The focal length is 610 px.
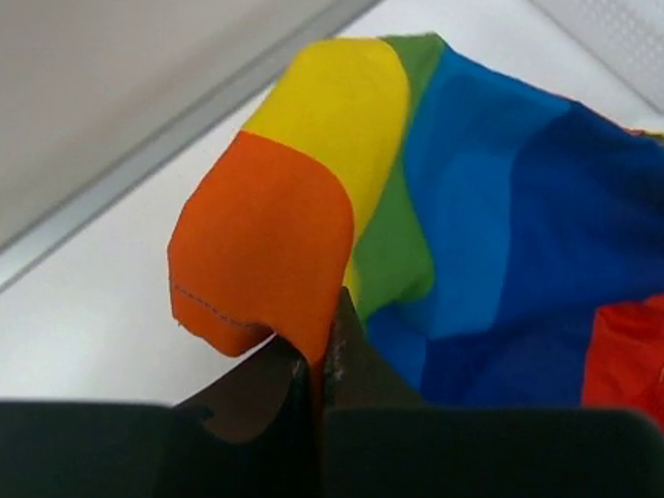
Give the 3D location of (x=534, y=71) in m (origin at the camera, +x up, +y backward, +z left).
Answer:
(0.172, -0.576, -0.197)

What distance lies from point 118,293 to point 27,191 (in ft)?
0.32

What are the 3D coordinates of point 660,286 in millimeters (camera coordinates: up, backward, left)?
(-24, -374, -206)

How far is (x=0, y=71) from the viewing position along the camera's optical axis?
1.059 ft

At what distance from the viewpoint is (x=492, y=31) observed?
1.917ft

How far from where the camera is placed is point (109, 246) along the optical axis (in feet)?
1.53

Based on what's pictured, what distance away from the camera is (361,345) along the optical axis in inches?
4.15

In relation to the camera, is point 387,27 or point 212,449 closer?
point 212,449

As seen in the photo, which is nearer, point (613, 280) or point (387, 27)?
point (613, 280)

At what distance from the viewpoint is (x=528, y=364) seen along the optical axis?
1.346 feet

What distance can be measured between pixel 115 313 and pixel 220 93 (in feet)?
0.67

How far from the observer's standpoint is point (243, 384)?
0.09 meters

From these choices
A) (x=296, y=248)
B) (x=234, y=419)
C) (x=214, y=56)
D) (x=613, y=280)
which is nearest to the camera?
(x=234, y=419)

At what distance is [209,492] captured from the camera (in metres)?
0.04

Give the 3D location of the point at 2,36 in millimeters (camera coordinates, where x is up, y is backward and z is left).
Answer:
(107, -305, 165)

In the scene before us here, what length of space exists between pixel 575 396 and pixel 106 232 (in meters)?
0.36

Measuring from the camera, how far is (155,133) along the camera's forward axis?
1.653ft

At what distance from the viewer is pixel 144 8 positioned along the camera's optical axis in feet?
1.23

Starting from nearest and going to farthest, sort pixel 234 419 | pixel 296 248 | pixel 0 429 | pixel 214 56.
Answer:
pixel 0 429, pixel 234 419, pixel 296 248, pixel 214 56

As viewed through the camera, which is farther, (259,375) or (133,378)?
(133,378)

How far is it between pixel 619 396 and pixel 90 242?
403 millimetres

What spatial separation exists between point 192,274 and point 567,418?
3.72 inches

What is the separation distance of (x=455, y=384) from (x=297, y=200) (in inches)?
11.93
